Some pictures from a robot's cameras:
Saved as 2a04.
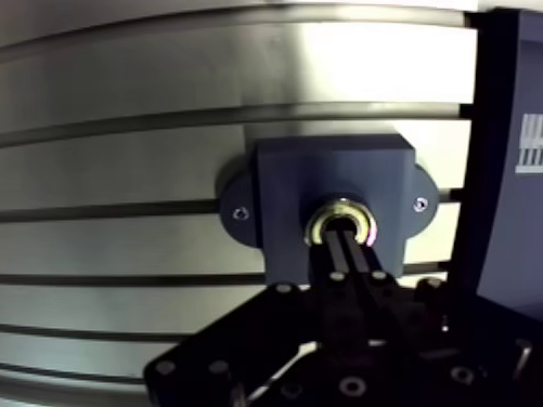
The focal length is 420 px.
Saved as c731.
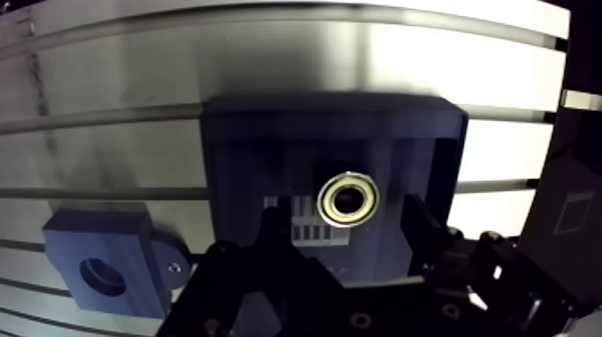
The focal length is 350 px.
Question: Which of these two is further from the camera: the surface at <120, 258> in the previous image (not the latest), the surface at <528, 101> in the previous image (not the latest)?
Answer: The surface at <120, 258> in the previous image (not the latest) is the more distant one.

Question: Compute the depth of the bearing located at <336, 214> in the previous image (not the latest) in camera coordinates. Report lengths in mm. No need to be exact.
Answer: I'd say 193 millimeters.

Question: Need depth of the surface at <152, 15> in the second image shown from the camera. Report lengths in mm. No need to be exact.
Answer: 156 millimeters, roughly.

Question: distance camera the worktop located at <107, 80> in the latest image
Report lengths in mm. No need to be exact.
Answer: 164 millimeters or so.

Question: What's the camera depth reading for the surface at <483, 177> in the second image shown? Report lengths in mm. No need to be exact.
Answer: Roughly 197 millimeters from the viewpoint.

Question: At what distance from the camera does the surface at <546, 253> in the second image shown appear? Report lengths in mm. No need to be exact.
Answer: I'd say 1530 millimeters.

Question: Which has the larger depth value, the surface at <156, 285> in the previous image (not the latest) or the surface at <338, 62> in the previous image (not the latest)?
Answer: The surface at <156, 285> in the previous image (not the latest), I'd say.

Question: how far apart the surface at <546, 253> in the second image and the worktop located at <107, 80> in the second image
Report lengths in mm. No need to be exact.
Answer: Around 2155 millimeters.

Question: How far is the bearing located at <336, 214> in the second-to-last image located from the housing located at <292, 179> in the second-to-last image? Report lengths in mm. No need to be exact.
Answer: ~27 millimeters

